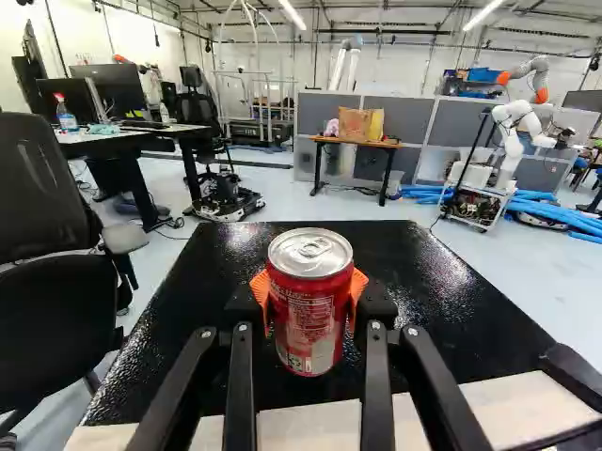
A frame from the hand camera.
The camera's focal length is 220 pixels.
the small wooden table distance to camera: 2.3 metres
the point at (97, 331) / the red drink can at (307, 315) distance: 0.7 metres
